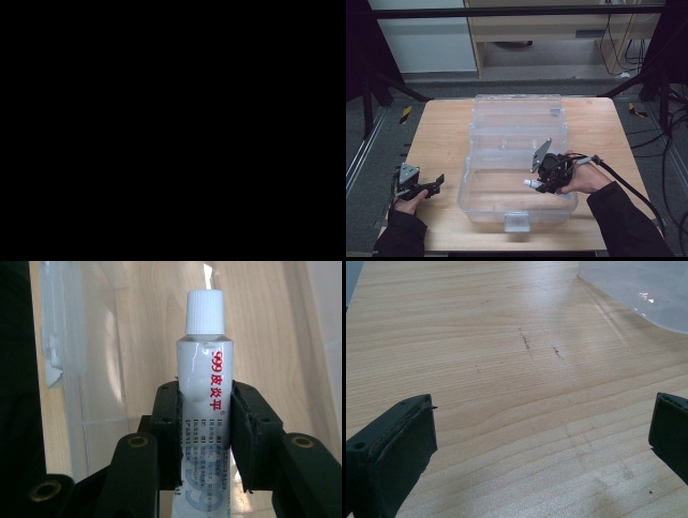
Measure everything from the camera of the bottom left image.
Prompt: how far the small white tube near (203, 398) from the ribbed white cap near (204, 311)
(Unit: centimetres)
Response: 3.3 cm

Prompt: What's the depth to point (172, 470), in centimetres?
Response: 8.0 cm

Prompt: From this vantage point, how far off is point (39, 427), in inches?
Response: 9.0 in

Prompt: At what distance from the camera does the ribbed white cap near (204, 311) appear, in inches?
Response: 3.7 in

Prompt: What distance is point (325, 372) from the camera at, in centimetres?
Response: 21.5 cm

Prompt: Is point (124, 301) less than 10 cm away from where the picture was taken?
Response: no

